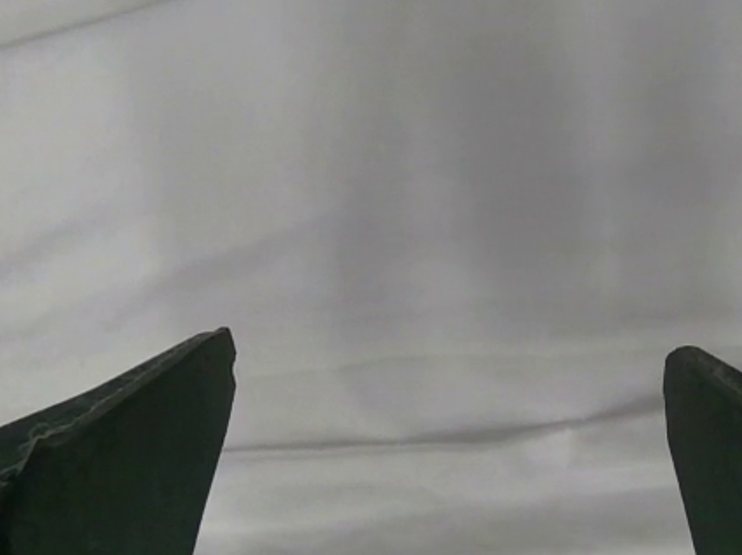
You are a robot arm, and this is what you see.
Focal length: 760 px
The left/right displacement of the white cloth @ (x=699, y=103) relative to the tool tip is six centimetres right.
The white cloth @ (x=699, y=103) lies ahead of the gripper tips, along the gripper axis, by seven centimetres.
